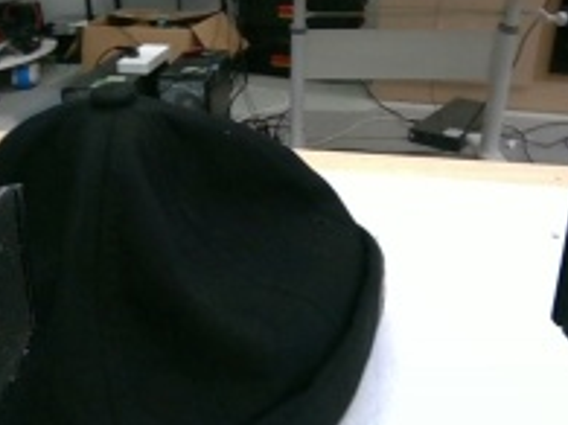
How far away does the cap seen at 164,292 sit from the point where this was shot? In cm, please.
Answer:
19 cm
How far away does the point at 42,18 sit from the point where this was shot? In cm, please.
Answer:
327 cm
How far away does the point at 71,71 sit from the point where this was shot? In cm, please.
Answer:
315 cm
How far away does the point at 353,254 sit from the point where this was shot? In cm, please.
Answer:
26 cm
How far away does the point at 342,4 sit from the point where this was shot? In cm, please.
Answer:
261 cm
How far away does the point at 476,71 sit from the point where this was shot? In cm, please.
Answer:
196 cm
